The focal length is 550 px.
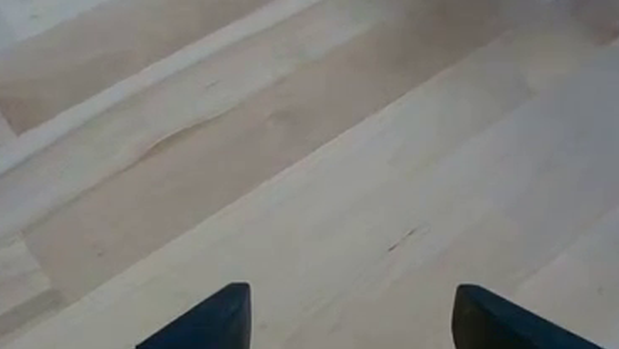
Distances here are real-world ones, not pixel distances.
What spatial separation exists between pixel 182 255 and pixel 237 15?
0.501 feet

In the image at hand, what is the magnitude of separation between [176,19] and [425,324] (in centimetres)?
23.7

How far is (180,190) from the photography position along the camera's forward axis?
310mm

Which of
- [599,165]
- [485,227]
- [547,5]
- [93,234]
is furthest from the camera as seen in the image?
[547,5]

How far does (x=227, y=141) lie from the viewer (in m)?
0.32

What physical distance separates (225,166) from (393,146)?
10.6cm

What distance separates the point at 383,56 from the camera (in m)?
0.36

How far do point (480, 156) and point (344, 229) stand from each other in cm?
10.5

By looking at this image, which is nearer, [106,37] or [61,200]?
[61,200]

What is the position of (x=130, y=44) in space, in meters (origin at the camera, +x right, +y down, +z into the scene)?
(-0.106, -0.077, 0.327)

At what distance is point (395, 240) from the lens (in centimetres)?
32.8

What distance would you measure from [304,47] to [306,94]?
31mm

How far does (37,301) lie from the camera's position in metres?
0.28

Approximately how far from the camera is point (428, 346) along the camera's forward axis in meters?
0.32

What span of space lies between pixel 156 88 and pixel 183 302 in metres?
0.13

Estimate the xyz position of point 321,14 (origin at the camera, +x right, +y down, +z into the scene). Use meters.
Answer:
(0.007, -0.102, 0.358)

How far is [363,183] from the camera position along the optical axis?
1.095 feet

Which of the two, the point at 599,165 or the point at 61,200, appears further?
the point at 599,165

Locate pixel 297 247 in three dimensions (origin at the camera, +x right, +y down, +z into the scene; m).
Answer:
(-0.007, 0.043, 0.315)

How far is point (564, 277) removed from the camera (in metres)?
0.34

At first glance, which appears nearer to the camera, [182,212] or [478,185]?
[182,212]

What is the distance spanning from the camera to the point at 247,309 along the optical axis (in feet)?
0.33

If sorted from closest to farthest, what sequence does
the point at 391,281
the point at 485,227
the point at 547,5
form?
the point at 391,281 → the point at 485,227 → the point at 547,5
